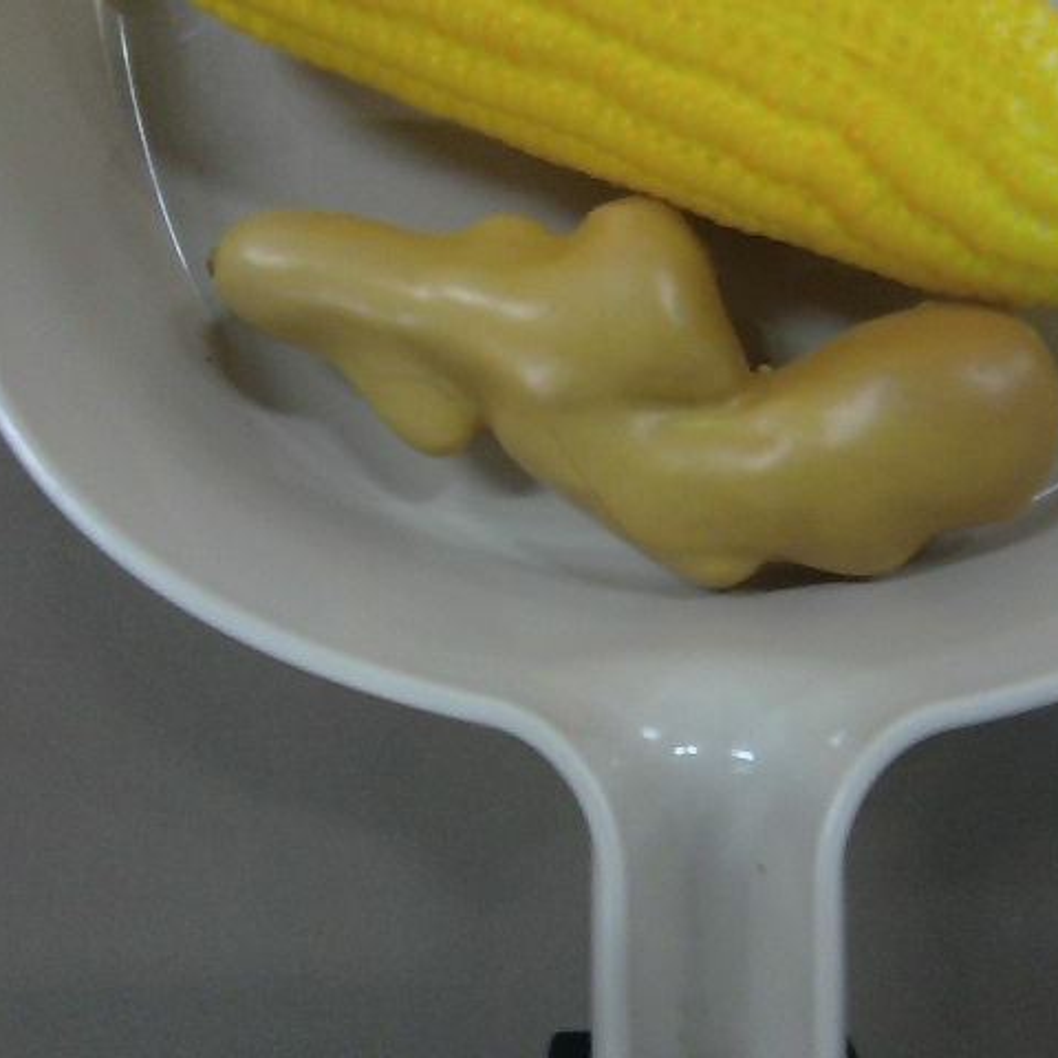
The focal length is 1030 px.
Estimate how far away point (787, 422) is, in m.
0.15
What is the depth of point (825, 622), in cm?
15.2
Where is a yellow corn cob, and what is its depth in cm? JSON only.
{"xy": [966, 148], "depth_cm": 13.9}
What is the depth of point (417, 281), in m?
0.15
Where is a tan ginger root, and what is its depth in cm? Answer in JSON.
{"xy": [585, 342], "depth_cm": 14.4}
